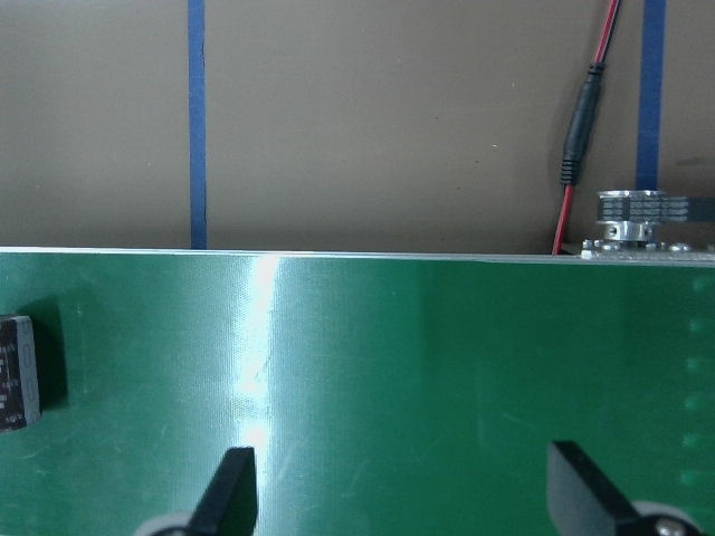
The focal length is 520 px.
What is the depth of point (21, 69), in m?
0.325
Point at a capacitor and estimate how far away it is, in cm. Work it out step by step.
Pixel: (18, 367)
Edges: (20, 315), (20, 428)
Size in pixels = 428 - 315 = 113 px
Real size ≈ 5.5 cm
Distance from the camera = focal length * real size / size in pixels = 520 * 5.5 / 113 = 25.3 cm
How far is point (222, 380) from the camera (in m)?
0.246
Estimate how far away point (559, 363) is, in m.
0.213
